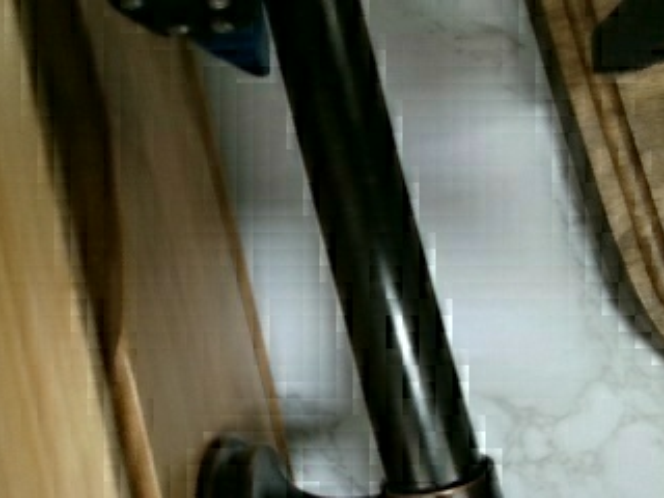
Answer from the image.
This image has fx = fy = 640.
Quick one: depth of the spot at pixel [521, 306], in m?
Depth: 0.221 metres.

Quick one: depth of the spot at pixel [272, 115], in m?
Depth: 0.227 metres.

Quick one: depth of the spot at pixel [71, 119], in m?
Depth: 0.111 metres.

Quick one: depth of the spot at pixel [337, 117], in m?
Depth: 0.126 metres.

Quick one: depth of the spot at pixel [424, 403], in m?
Depth: 0.128 metres.

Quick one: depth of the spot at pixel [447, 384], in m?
Depth: 0.130 metres.

